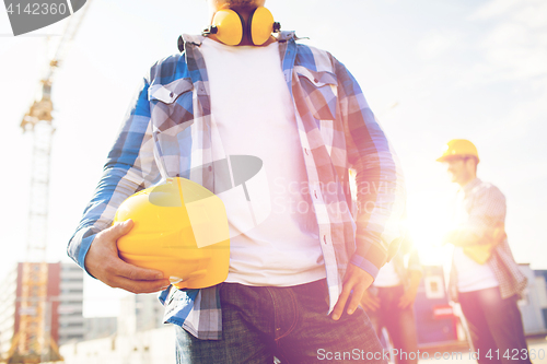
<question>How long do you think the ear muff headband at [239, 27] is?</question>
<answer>8 in</answer>
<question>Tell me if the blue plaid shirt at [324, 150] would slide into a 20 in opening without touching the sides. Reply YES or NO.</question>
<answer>NO</answer>
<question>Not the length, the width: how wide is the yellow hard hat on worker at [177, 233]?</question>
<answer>10 in</answer>
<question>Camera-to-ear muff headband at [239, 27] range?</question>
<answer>49 in</answer>
